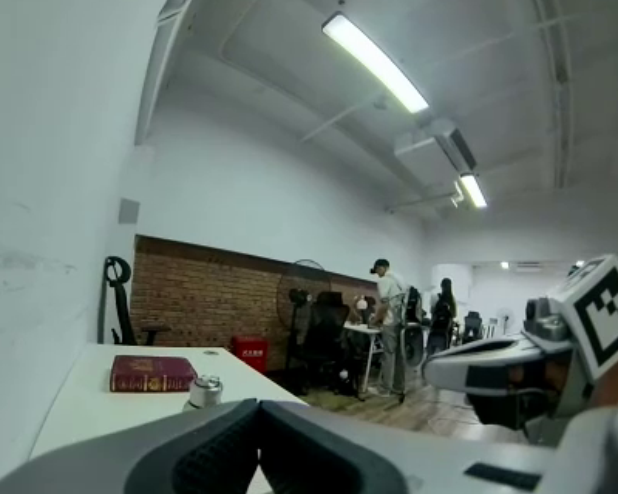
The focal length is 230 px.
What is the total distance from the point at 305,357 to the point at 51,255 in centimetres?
252.5

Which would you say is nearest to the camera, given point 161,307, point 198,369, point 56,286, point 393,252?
point 56,286

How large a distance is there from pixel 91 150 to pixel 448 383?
836mm

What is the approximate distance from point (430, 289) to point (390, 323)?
3.436 m

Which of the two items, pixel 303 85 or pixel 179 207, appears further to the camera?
pixel 303 85

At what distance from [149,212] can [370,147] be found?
3.028 metres

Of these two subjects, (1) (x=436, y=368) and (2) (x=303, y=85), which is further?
(2) (x=303, y=85)

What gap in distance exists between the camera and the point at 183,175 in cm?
201.9

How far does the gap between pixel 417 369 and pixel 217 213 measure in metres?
4.256

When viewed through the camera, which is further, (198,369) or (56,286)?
(198,369)

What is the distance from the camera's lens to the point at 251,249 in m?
2.466

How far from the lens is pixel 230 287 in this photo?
2.393 metres

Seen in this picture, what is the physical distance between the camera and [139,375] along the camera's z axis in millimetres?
409

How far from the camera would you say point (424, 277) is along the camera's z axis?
221.01 inches

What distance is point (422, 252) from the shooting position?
5652 mm

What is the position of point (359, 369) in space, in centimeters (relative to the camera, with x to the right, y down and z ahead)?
(66.1, 146.4, 262.9)

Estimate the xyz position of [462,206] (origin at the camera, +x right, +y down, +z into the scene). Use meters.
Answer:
(3.354, -0.953, 4.905)

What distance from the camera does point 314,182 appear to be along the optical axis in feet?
10.608

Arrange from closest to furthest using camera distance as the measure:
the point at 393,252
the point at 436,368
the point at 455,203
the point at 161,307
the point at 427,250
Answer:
the point at 436,368 < the point at 161,307 < the point at 455,203 < the point at 393,252 < the point at 427,250

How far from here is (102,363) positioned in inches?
18.99

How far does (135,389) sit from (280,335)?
2.503m

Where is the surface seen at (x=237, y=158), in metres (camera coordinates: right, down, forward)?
(-0.751, -0.996, 2.450)

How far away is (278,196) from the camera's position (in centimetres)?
279.4
